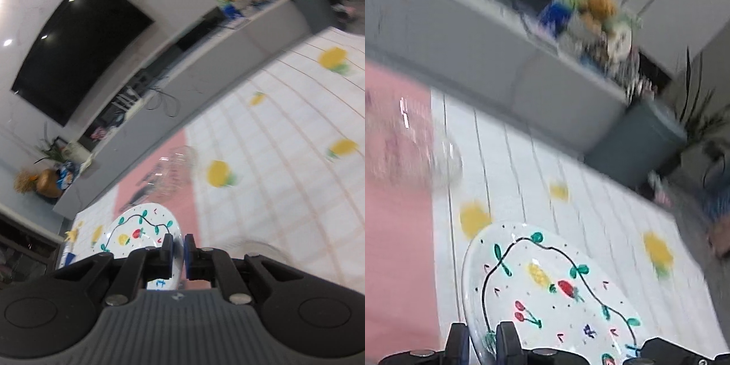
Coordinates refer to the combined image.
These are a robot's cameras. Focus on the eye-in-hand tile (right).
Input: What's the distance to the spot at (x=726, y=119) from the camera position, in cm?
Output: Somewhere near 204.4 centimeters.
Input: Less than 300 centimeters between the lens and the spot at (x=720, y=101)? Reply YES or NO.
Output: YES
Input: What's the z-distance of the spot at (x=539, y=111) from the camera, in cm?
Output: Depth: 172.0 centimeters.
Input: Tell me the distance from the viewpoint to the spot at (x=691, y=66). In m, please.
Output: About 1.997 meters from the camera.
